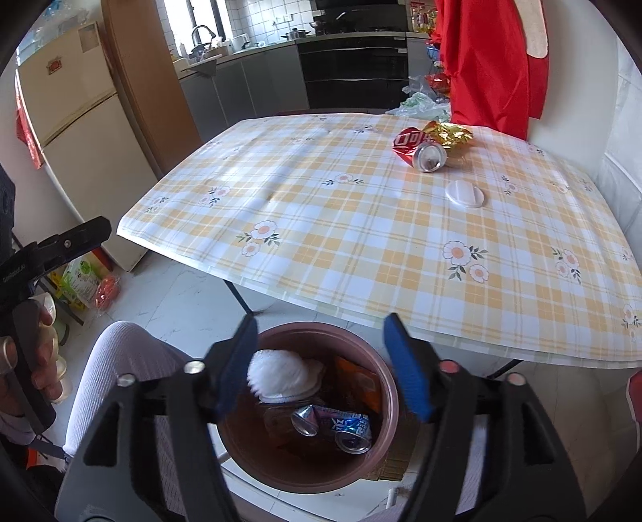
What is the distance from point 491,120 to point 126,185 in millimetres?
1513

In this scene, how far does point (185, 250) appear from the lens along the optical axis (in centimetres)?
35.1

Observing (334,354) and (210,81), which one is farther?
(210,81)

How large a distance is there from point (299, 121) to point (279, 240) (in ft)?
1.587

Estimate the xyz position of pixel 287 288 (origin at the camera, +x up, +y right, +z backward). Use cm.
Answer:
(-3.6, -3.9, -27.9)

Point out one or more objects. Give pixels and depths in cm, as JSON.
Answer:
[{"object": "table", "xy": [361, 224], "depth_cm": 32.8}]

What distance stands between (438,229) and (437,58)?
128.7cm

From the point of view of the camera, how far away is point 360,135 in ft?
1.705

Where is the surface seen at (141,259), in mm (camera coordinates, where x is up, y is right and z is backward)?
(-16, -1010, -1117)

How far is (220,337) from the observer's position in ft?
2.561

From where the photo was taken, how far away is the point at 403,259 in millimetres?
281

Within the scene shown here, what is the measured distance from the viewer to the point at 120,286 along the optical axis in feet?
3.324

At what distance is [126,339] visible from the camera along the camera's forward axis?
0.886 ft

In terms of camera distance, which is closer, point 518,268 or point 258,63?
point 518,268

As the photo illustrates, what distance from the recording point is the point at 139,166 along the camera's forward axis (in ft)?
3.149

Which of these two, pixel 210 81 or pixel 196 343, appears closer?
pixel 196 343

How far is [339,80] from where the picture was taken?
167.7 cm

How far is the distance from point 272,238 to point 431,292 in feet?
0.713
